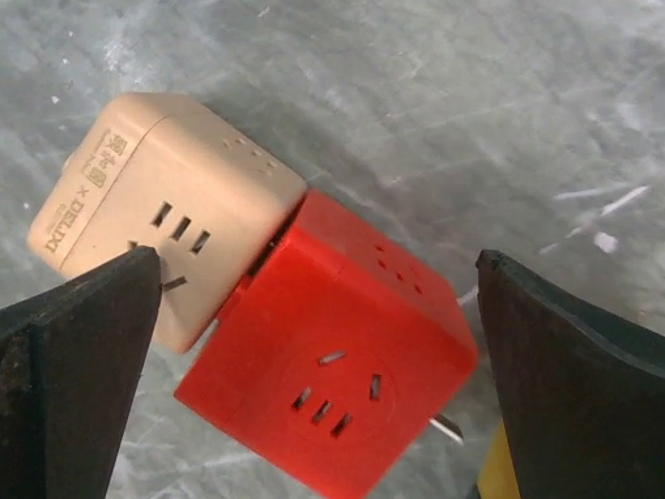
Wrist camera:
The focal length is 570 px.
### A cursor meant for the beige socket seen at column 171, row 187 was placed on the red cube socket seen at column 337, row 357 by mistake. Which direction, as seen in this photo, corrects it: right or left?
left

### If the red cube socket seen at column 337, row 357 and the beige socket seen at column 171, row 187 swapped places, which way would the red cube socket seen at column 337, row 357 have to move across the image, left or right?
left

